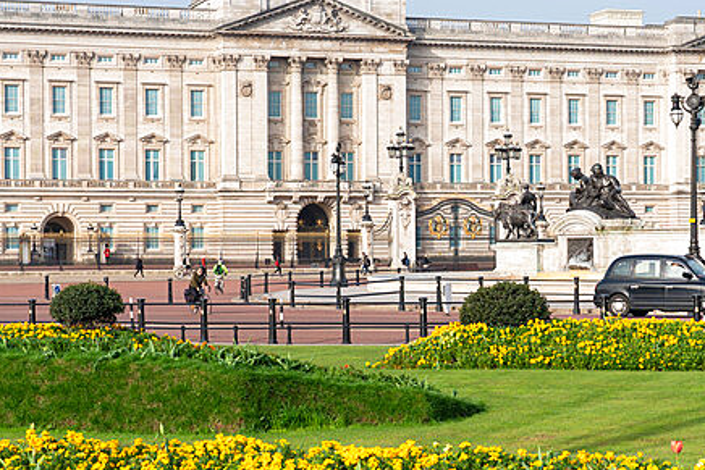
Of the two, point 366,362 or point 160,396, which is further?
point 366,362

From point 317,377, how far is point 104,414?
211cm

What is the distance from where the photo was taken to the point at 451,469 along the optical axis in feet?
30.0

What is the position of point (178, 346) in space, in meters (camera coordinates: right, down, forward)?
(-1.84, 1.19, 16.64)

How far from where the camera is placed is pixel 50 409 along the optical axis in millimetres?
15098

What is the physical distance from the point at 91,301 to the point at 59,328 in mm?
4404

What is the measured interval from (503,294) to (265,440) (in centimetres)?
881

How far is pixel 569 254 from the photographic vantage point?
1924 inches

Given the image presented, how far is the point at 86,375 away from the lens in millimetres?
15212

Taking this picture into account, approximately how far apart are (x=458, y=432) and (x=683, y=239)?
3243 cm

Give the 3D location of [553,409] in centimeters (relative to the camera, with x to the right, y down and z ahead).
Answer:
(211, 183, 1615)

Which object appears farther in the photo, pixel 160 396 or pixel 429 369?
pixel 429 369

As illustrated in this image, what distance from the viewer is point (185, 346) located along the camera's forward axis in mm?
16714

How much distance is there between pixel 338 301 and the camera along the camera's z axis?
43286 millimetres

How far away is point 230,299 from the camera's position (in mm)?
49162

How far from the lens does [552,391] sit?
17.7 metres

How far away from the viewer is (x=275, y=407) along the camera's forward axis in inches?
590

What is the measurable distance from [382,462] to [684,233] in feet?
125

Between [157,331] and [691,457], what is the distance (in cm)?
1928

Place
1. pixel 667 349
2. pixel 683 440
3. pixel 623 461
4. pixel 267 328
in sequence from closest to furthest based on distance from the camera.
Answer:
pixel 623 461, pixel 683 440, pixel 667 349, pixel 267 328

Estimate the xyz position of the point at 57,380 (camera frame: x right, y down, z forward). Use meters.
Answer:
(-2.86, 1.42, 15.26)

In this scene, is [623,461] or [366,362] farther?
[366,362]

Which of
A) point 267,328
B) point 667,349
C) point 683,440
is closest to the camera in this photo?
point 683,440
